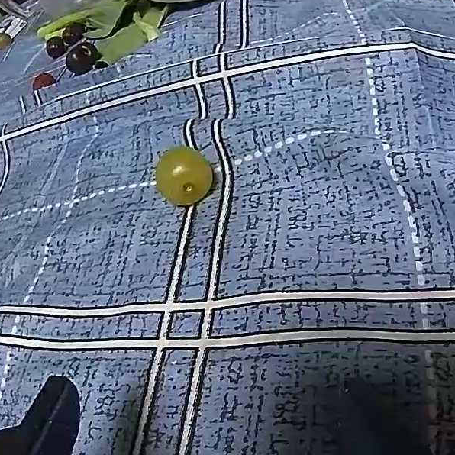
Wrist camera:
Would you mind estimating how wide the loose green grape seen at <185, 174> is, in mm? 27
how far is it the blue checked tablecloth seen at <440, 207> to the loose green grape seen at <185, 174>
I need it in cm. 10.1
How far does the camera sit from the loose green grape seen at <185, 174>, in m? 0.189
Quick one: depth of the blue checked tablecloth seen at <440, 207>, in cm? 13.7
